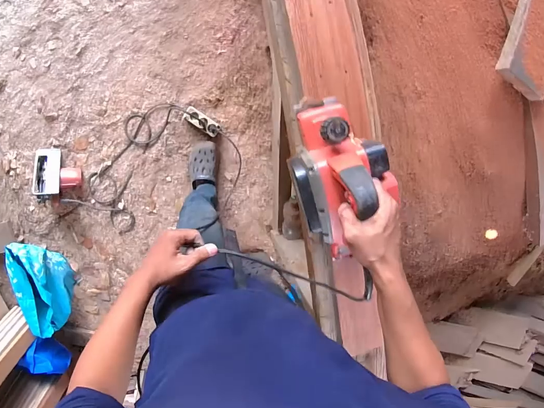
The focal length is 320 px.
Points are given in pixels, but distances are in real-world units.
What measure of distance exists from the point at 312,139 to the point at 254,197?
93.3cm

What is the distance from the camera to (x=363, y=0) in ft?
2.008

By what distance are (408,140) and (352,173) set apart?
406 millimetres

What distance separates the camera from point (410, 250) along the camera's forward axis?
90.3 cm

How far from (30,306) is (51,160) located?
26.74 inches

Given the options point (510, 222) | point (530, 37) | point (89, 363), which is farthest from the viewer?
point (510, 222)

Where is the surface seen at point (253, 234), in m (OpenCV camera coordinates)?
(-0.081, 0.134, 1.417)

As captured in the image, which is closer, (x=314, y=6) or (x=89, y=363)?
(x=89, y=363)

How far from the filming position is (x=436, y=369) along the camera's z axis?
1.232 feet

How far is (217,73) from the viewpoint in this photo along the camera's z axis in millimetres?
1217

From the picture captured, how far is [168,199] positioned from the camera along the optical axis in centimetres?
137.1

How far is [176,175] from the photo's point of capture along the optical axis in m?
1.344

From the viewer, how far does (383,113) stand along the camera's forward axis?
0.725 meters

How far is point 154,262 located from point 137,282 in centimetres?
4.8

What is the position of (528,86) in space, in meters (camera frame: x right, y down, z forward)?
(0.569, -0.240, 0.497)

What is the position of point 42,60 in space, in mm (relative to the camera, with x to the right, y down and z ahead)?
(-1057, -612, 1064)

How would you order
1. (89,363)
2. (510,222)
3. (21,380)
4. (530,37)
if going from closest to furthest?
(89,363) → (530,37) → (510,222) → (21,380)

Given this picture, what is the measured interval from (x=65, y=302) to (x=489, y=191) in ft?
5.785

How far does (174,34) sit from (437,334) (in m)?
1.751

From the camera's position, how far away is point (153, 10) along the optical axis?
1.090 m

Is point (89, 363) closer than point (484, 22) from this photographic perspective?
Yes

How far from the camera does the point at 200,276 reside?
2.003ft

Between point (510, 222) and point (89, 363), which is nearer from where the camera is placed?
point (89, 363)
